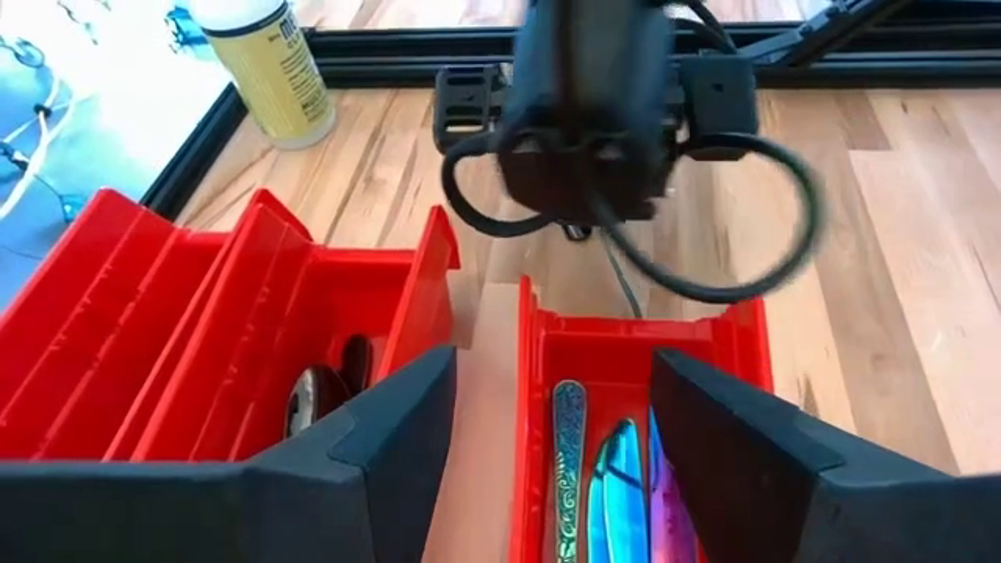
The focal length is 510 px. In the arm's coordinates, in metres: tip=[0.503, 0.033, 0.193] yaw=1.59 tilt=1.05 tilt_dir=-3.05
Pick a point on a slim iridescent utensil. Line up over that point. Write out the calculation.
Slim iridescent utensil: pixel (568, 393)
Going straight down, the gripper lands at: (572, 562)
Offset right in the picture ≈ 0.005 m
Offset up in the picture ≈ 0.084 m
Picture right, in the arm's axes = (cos(yaw), sin(yaw)) = (cos(1.59), sin(1.59)) = (-0.019, 1.000)
Picture up, in the arm's axes = (-sin(yaw), cos(yaw)) = (-1.000, -0.019)
Move = offset right * picture right + offset up * picture up = 0.005 * (-0.019, 1.000) + 0.084 * (-1.000, -0.019) = (-0.084, 0.003) m
Target = tip + move = (0.503, 0.033) + (-0.084, 0.003) = (0.419, 0.036) m
Length of the move = sqrt((-0.084)^2 + 0.003^2) = 0.084 m
Lined up before moving (within 0.02 m)? 0.084 >= 0.02, so no
